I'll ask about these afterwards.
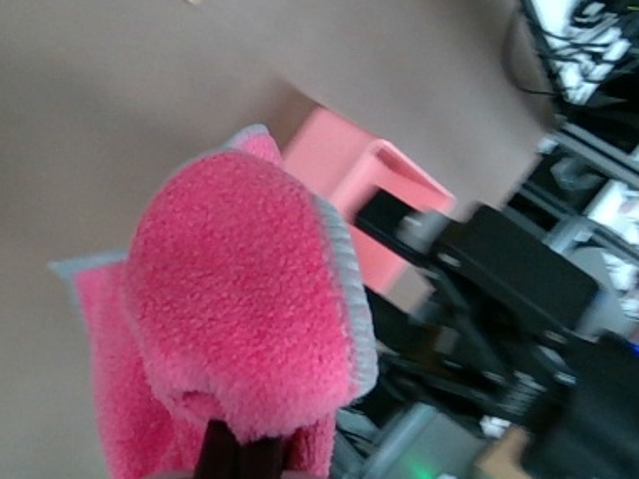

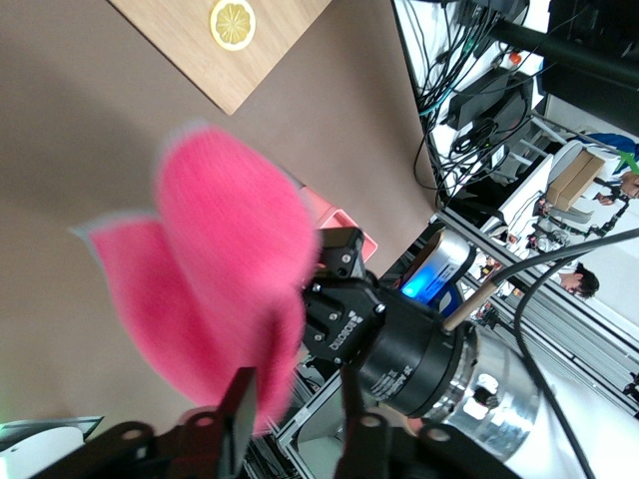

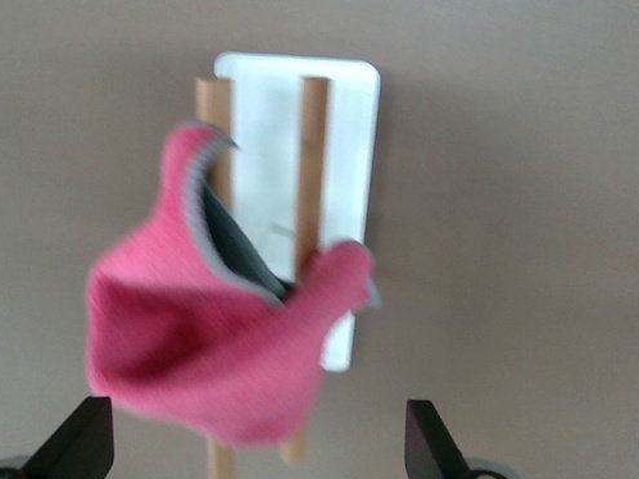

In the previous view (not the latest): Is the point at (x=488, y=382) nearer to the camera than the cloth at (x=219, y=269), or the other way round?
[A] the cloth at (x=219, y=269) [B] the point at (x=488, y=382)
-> A
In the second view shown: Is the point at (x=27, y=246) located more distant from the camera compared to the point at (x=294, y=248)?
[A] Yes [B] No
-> A
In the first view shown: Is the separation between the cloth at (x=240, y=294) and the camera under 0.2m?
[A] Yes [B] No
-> A
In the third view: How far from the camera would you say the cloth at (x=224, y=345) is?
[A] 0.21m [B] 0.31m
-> A
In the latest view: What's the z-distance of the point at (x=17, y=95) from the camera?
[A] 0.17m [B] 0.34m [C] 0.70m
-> B
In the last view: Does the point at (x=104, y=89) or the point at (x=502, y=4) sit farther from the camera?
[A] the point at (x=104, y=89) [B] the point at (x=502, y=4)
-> A
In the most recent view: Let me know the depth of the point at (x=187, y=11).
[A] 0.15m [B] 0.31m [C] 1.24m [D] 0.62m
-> B
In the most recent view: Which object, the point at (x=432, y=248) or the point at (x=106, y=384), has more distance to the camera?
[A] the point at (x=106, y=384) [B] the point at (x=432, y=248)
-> B
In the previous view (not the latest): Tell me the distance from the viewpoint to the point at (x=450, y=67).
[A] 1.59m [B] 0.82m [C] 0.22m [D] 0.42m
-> B
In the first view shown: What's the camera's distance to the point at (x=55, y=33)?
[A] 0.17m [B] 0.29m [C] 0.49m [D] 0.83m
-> C
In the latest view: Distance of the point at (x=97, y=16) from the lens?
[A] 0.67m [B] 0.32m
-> B
